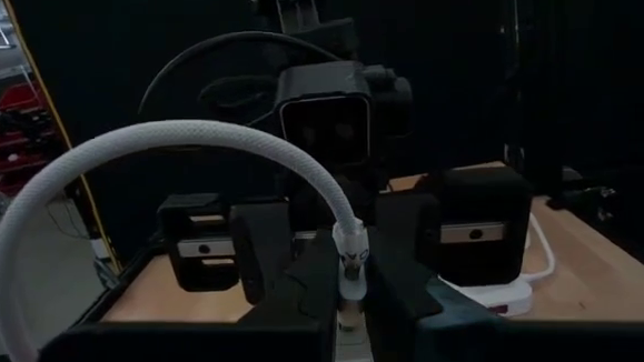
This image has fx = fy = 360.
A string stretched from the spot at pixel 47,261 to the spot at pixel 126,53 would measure 235.1 cm.
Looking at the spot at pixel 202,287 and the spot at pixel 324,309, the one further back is the spot at pixel 202,287.
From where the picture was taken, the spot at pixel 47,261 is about 266.4 cm away.
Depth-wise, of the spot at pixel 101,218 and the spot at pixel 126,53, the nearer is the spot at pixel 126,53.
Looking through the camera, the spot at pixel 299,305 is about 6.2 cm away.
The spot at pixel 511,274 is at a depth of 19.9 cm.
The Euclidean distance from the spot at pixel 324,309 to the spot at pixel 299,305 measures 0.4 cm.
